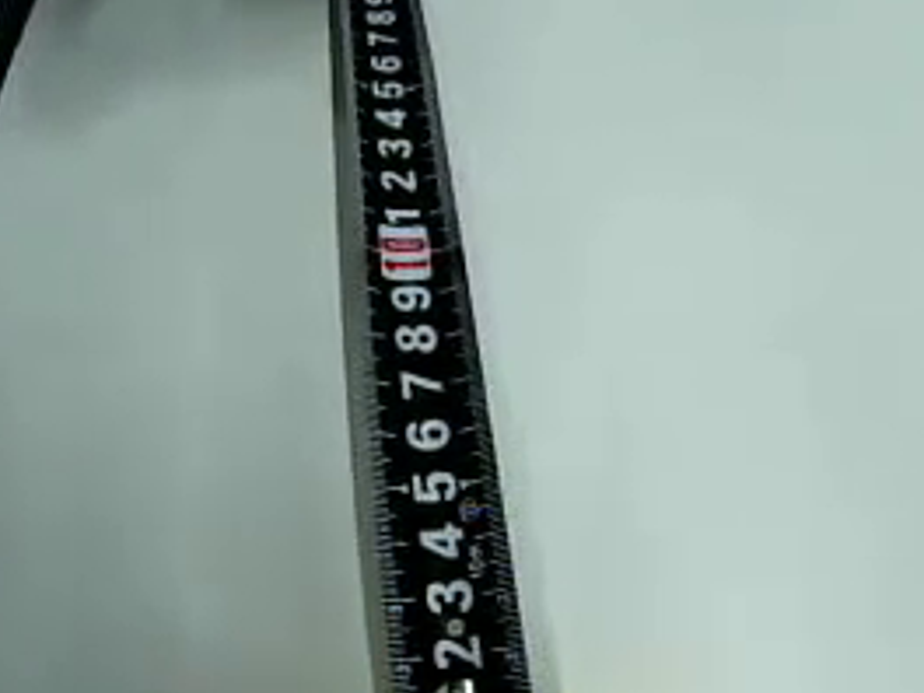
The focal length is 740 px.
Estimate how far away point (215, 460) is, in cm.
14.8
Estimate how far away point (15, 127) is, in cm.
18.9
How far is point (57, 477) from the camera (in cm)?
14.6
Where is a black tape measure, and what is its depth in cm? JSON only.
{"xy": [432, 498], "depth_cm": 12.4}
